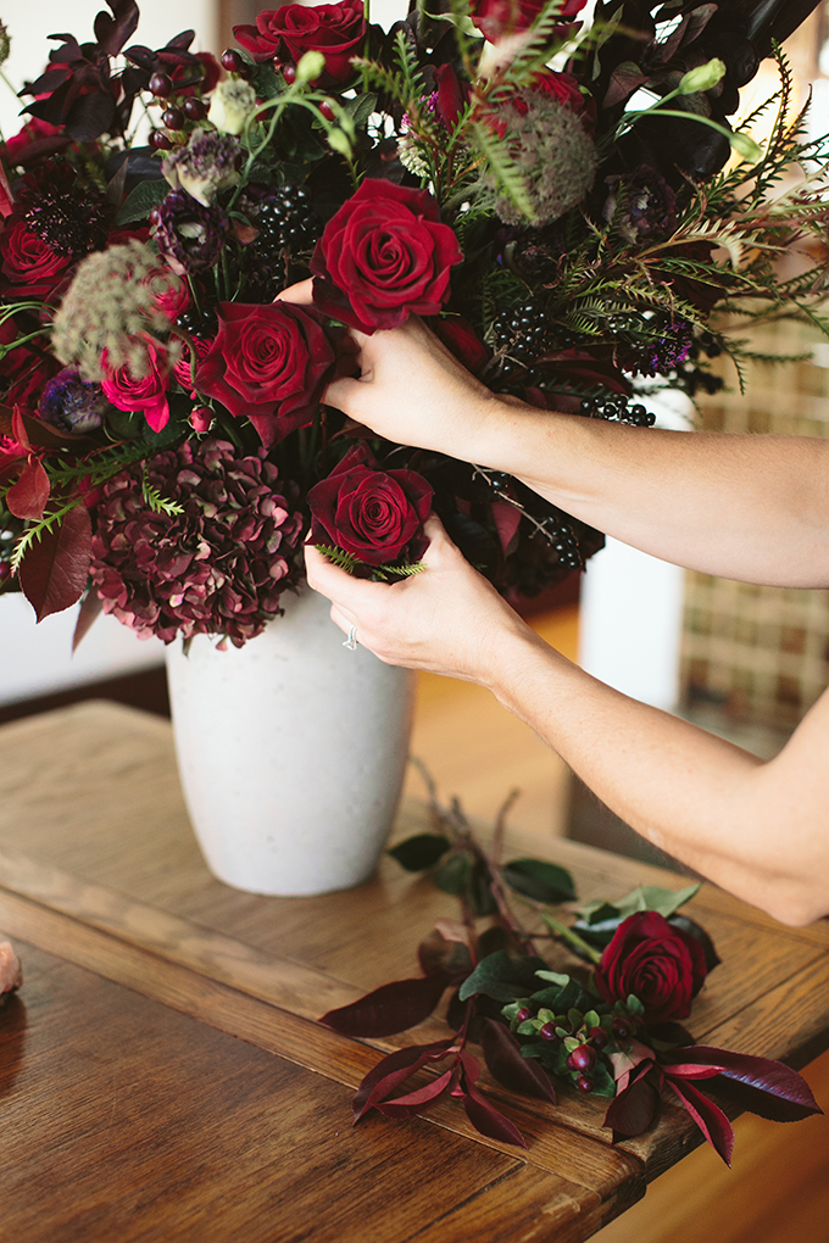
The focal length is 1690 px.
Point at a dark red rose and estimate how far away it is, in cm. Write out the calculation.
Location: (384, 257)
Opposite edges: (334, 317), (434, 199)
Apparent size = √((434 − 334)² + (317 − 199)²) = 155 px
Physical size ≈ 9.6 cm
Depth = focal length × physical size / apparent size = 1690 × 9.6 / 155 = 104.7 cm
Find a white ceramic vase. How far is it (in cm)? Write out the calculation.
Location: (291, 752)
Opposite edges: (283, 596), (304, 891)
Apparent size = √((304 − 283)² + (891 − 596)²) = 296 px
Physical size ≈ 23.8 cm
Depth = focal length × physical size / apparent size = 1690 × 23.8 / 296 = 135.9 cm
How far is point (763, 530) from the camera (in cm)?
118.2
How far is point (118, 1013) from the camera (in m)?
1.222
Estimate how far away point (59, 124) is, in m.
1.199
